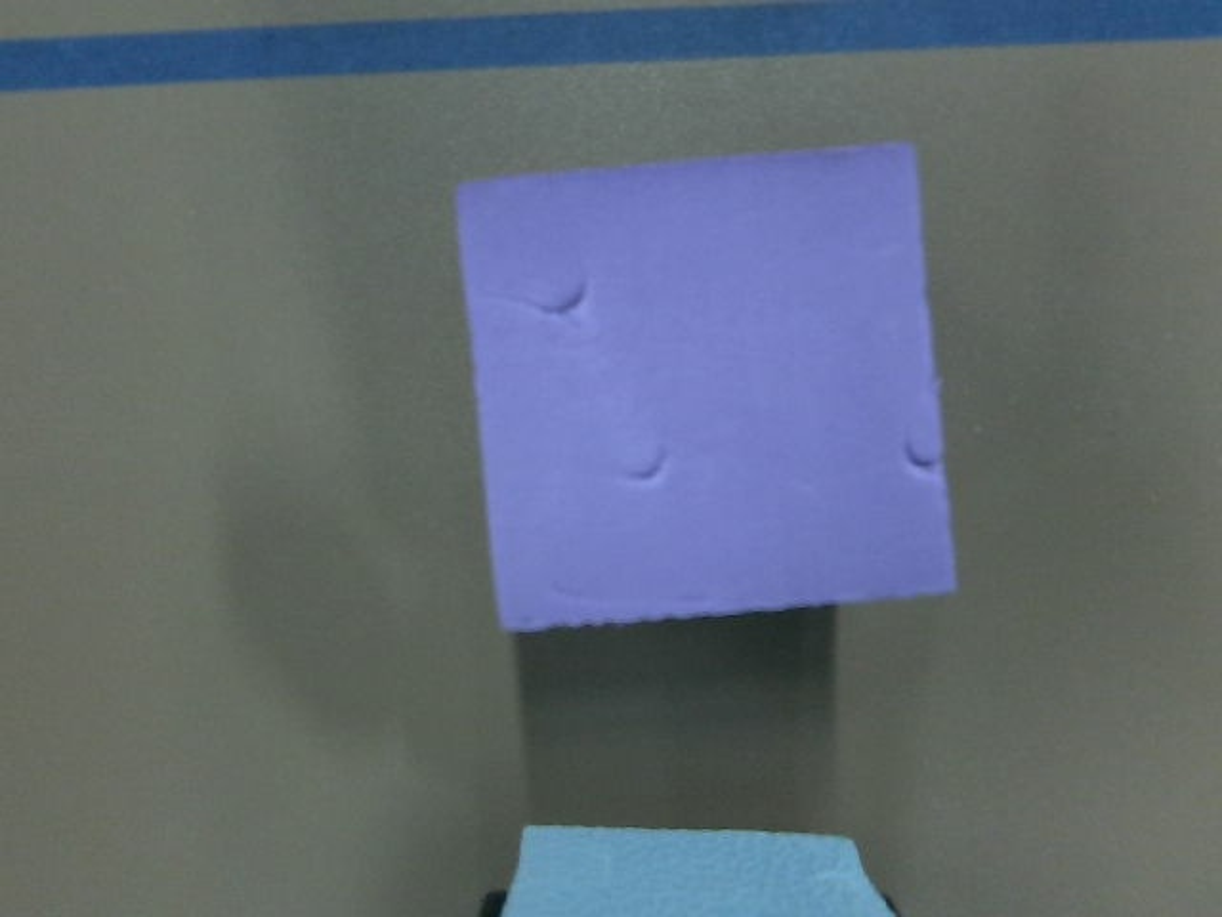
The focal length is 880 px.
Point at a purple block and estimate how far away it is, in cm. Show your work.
Position in the image: (711, 421)
Endpoints: (480, 409), (935, 365)
Size in pixels = sqrt((935 - 480)^2 + (409 - 365)^2) = 457 px
Real size: about 5.8 cm
Distance = focal length * real size / size in pixels = 880 * 5.8 / 457 = 11.2 cm
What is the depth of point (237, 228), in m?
0.170
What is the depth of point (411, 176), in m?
0.170
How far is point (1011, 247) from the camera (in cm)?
17.1
